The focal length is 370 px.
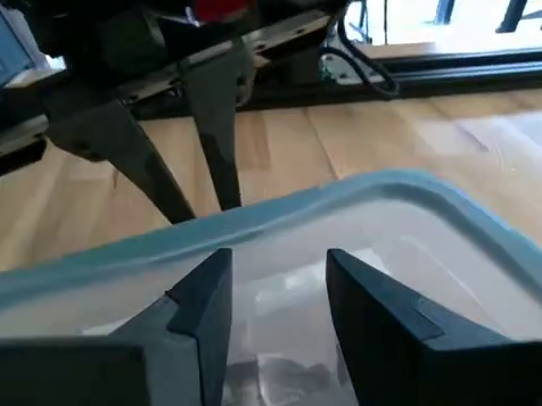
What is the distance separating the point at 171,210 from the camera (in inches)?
5.98

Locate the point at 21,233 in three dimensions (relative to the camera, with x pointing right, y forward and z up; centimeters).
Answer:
(-12.6, 17.9, -1.5)

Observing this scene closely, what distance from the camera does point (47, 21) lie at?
113 mm

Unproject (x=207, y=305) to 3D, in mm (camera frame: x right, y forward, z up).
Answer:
(-12, 70, -20)

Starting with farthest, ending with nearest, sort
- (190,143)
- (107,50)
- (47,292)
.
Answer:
1. (190,143)
2. (47,292)
3. (107,50)

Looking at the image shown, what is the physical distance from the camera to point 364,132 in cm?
24.6

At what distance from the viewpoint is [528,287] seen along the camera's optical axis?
15.3 centimetres

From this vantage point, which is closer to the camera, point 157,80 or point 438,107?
point 157,80

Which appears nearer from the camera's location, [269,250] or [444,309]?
[444,309]

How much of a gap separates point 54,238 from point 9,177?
6.8 centimetres

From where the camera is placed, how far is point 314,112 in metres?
0.268

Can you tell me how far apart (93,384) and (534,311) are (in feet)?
0.543

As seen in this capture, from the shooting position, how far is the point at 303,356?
13.3cm

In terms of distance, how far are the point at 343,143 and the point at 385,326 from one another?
17.8 cm

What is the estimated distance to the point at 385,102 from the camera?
0.276 m

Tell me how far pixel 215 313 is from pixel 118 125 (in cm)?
8.6

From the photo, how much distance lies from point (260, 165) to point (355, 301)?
0.146 meters

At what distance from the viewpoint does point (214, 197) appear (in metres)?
0.198

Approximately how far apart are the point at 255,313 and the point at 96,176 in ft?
0.434

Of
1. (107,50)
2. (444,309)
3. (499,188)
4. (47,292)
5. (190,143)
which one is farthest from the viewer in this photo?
(190,143)

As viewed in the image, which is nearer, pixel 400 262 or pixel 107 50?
pixel 107 50

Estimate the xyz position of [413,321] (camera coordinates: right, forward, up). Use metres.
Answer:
(0.025, 0.065, -0.021)

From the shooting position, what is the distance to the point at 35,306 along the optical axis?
14.6 cm
